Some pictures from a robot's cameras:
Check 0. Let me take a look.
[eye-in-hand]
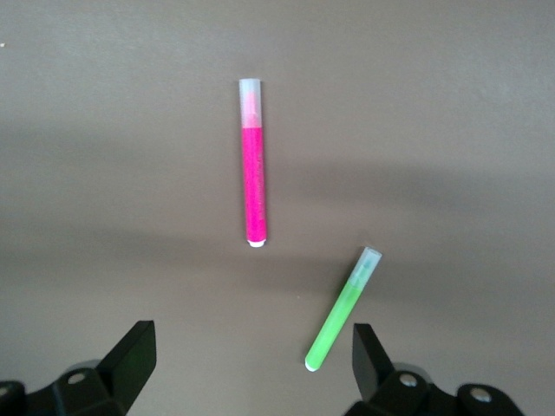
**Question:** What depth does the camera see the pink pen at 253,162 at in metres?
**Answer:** 0.260 meters.

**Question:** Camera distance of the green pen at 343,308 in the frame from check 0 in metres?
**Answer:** 0.299 meters.

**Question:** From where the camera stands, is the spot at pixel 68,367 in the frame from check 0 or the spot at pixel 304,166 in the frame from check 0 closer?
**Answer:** The spot at pixel 304,166 in the frame from check 0.

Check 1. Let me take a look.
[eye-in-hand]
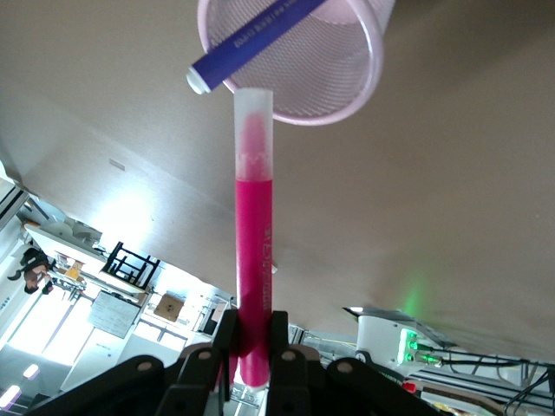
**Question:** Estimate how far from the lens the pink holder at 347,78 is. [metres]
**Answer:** 0.182 meters.

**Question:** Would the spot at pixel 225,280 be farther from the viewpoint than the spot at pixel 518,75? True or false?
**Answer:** True.

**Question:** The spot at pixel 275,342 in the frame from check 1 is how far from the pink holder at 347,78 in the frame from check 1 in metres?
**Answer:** 0.139 meters.

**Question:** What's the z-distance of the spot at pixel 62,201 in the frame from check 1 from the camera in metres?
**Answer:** 1.010 meters.

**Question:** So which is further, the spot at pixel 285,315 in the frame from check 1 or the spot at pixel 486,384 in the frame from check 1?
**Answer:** The spot at pixel 486,384 in the frame from check 1.

